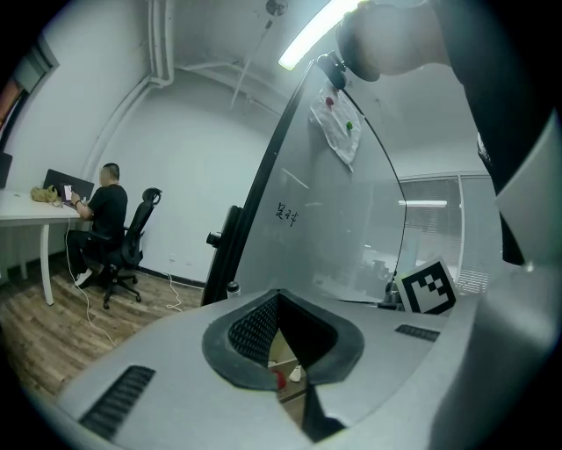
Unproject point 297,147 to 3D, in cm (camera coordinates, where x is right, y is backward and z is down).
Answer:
(3.8, -24.5, -15.9)

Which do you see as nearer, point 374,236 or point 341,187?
point 341,187

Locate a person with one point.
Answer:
(105, 211)

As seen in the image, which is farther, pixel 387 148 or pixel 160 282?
pixel 387 148

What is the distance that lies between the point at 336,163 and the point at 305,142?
113 mm

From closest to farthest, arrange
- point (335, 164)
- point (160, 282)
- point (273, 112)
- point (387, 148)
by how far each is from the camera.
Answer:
point (335, 164)
point (160, 282)
point (387, 148)
point (273, 112)

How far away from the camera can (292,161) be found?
0.242 metres

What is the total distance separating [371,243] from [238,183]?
2.023 m

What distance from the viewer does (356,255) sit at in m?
0.406

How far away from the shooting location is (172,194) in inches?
61.46

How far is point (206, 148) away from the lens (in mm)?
1727

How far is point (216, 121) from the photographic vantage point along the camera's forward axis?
1.731 meters

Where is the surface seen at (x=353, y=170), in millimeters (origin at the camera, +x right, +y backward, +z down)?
(228, -357, -166)

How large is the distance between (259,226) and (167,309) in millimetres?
1900

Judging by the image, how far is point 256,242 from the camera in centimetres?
21.9

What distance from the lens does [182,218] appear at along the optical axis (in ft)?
5.458

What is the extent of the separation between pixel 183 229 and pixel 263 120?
2.378 m

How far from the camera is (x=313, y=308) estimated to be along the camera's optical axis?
74mm
